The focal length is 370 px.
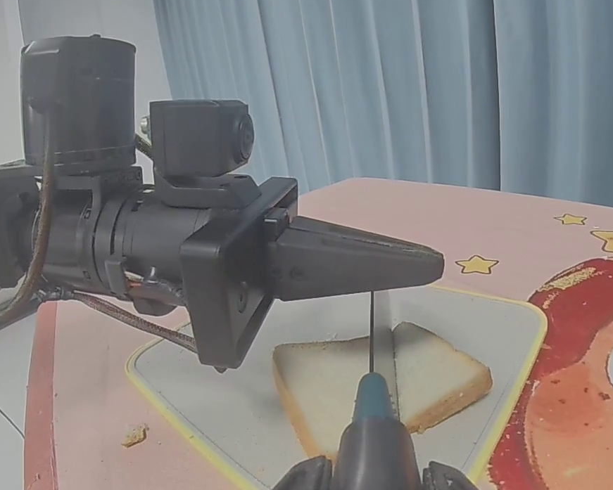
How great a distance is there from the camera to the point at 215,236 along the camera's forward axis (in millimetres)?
124

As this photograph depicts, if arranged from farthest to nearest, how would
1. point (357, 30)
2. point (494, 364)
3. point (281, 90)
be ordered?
point (281, 90) > point (357, 30) > point (494, 364)

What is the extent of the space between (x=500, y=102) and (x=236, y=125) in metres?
0.915

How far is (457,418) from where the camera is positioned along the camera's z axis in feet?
0.510

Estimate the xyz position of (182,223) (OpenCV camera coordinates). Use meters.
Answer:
(-0.052, -0.009, 0.153)

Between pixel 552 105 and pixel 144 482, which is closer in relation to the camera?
pixel 144 482

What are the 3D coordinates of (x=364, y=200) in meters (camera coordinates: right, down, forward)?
(0.090, -0.070, 0.564)

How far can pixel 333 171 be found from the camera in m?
1.617

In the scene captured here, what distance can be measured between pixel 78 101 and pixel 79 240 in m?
0.063

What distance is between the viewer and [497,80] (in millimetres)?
868

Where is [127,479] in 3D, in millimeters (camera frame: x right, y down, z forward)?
(-104, 124, 171)

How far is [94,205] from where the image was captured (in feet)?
0.536

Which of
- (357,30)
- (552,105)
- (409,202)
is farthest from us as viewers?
(357,30)

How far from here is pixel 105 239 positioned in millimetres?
159

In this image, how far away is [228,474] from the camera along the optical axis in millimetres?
162

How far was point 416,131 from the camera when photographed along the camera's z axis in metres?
1.160

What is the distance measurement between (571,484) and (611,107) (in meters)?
0.915

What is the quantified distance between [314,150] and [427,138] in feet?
2.137

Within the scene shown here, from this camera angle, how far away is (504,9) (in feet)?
2.386

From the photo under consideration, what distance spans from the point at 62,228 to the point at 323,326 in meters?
0.177

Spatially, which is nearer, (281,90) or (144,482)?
(144,482)

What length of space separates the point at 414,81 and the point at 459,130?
231mm

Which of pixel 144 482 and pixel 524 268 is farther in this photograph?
pixel 524 268
